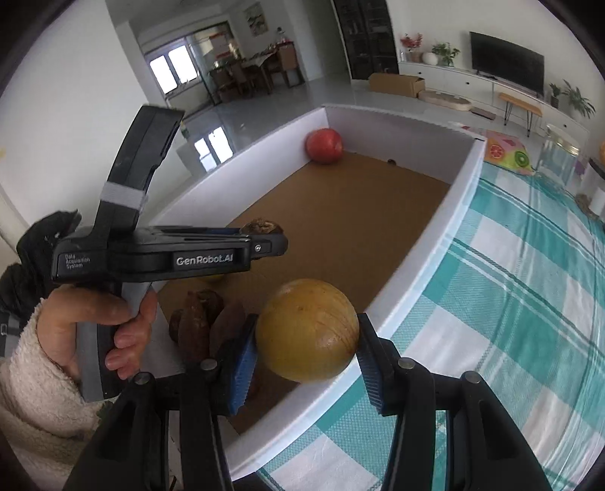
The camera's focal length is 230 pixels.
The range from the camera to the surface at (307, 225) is thirty-three centimetres.
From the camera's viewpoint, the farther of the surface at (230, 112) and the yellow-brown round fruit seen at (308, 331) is the surface at (230, 112).
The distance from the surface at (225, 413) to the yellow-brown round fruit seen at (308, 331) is four centimetres.
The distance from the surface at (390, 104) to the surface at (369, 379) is two hundred fifty-eight centimetres.
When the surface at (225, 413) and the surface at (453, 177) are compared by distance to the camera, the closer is the surface at (225, 413).
